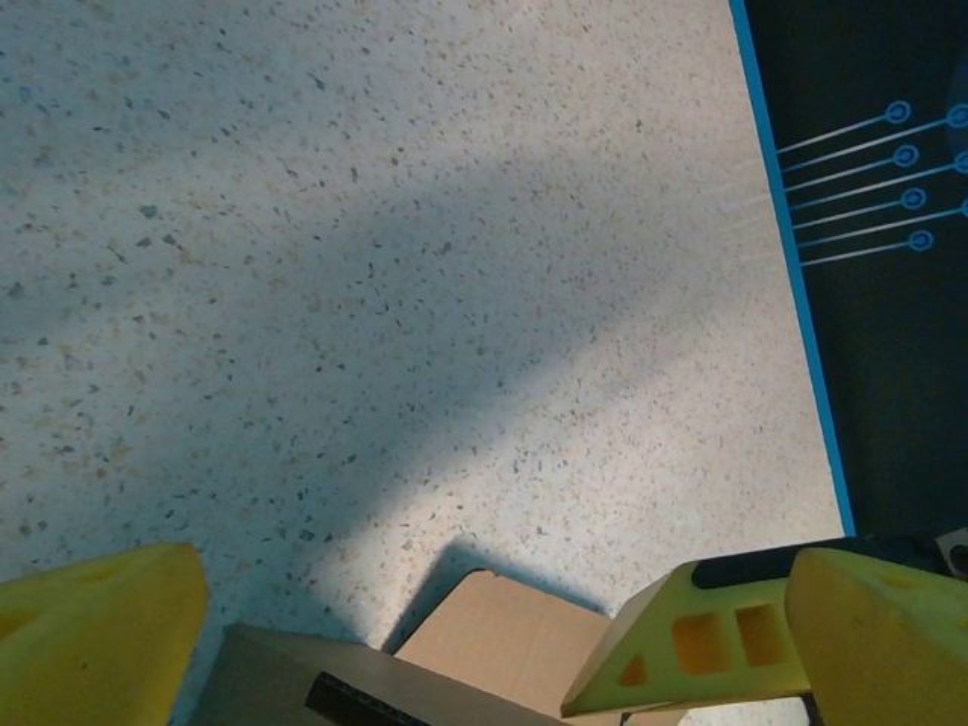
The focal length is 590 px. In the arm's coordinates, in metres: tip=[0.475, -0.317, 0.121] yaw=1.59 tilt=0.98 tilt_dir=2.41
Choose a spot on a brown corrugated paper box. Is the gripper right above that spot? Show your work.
Brown corrugated paper box: pixel (495, 657)
Where the gripper would land: (228, 528)
Gap right in the image ≈ 0.105 m
Gap up in the image ≈ -0.053 m
Image right, in the arm's axes = (cos(yaw), sin(yaw)) = (cos(1.59), sin(1.59)) = (-0.019, 1.000)
Image up, in the arm's axes = (-sin(yaw), cos(yaw)) = (-1.000, -0.019)
Move = gap right × image right + gap up × image up = 0.105 × (-0.019, 1.000) + (-0.053) × (-1.000, -0.019) = (0.051, 0.106) m
Goal = tip + move = (0.475, -0.317) + (0.051, 0.106) = (0.526, -0.211) m
Distance to move = √(0.051² + 0.106²) = 0.118 m
Lined up (within 0.02 m)? 0.118 ≥ 0.02, so no
